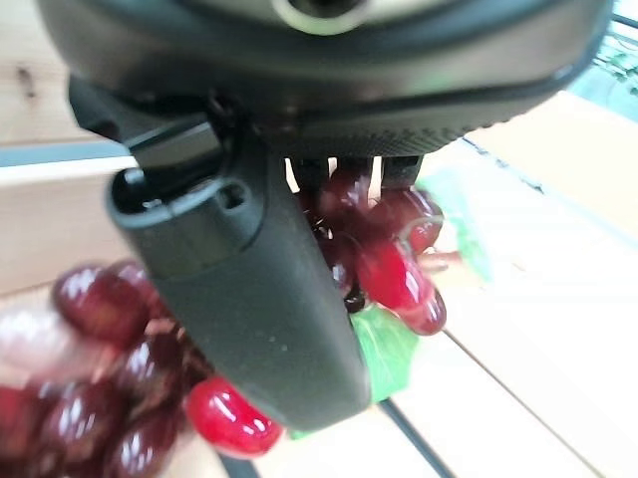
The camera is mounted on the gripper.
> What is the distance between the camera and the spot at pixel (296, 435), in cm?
13 centimeters.
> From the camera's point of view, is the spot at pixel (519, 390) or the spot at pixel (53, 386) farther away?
The spot at pixel (519, 390).
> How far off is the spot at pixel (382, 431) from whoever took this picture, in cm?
14 centimeters.
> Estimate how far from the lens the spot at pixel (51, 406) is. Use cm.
10 centimeters.
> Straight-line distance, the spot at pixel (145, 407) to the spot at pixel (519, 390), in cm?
19 centimeters.
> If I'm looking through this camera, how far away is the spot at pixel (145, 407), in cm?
11 centimeters.
